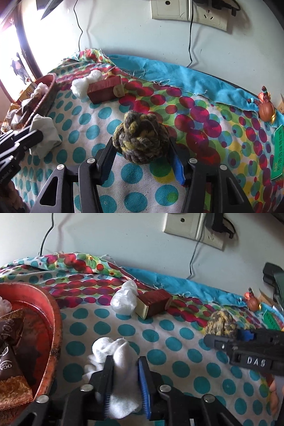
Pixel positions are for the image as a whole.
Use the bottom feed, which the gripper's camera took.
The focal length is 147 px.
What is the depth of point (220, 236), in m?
0.272
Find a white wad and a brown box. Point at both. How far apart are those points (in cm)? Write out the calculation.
White wad: at (125, 299), depth ~ 19.9 cm
Brown box: at (156, 302), depth ~ 21.7 cm
Gap across the image ~ 4.7 cm
Depth gap = 21.7 - 19.9 = 1.8 cm
Distance = sqrt(gap across the image**2 + depth gap**2) = sqrt(4.7**2 + 1.8**2) = 5.0 cm
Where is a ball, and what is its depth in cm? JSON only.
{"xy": [221, 323], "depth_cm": 16.6}
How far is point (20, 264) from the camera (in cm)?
30.1
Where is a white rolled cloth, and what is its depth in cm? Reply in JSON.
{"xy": [108, 347], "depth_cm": 12.1}
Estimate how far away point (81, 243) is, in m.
0.333
